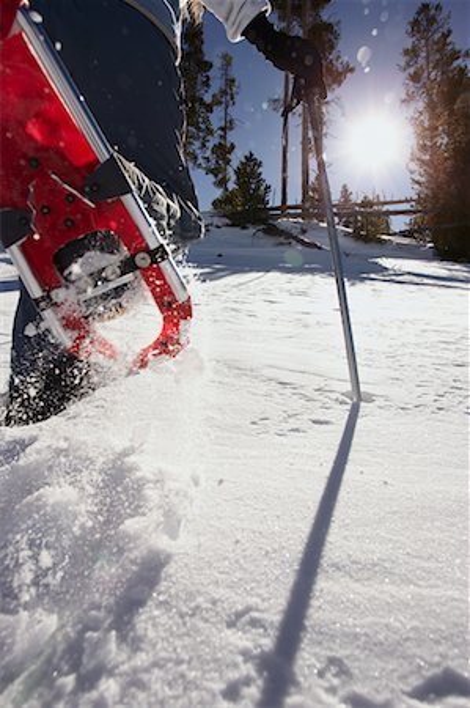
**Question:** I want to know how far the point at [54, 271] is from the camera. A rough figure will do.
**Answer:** 123 cm

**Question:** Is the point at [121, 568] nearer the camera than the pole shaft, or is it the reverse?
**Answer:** the point at [121, 568]

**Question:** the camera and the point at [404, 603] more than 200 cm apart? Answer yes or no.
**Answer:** no

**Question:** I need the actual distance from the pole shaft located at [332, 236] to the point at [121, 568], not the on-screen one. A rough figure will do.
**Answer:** 115 cm

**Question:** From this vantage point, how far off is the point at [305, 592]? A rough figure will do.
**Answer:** 85 cm

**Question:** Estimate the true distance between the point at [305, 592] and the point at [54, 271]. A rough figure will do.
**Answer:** 81 cm

